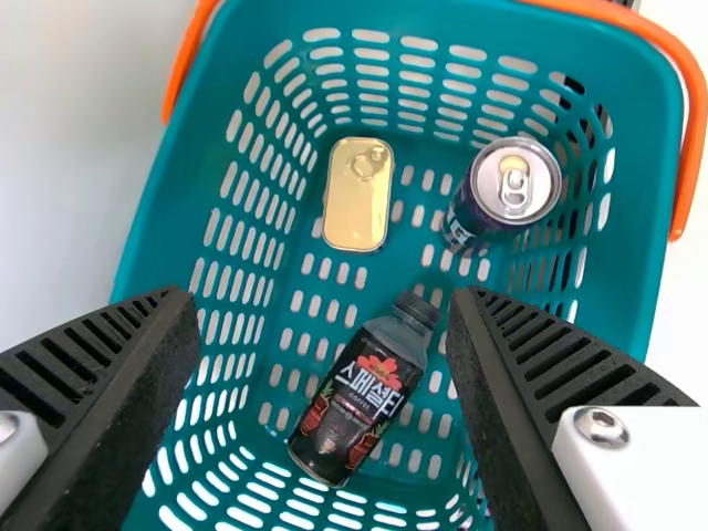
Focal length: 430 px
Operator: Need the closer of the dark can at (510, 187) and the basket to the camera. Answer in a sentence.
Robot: Pretty sure it's the dark can.
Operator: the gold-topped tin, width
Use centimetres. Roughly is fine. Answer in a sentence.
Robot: I'd say 5 cm.
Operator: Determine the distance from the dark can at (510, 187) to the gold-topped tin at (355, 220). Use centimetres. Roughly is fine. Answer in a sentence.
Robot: That's roughly 14 cm.
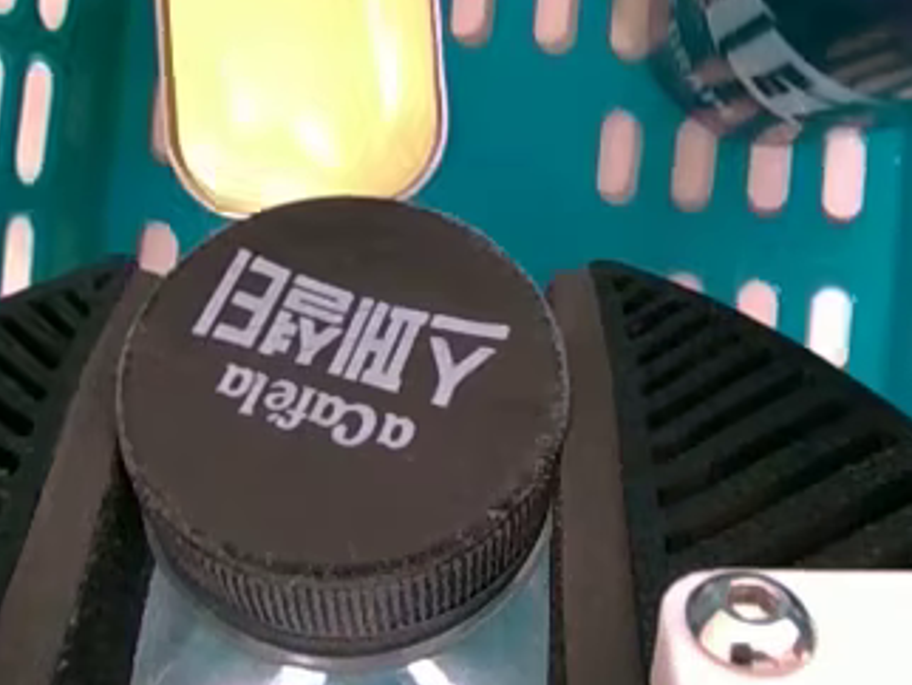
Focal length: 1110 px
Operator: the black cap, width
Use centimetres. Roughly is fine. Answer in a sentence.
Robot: I'd say 4 cm.
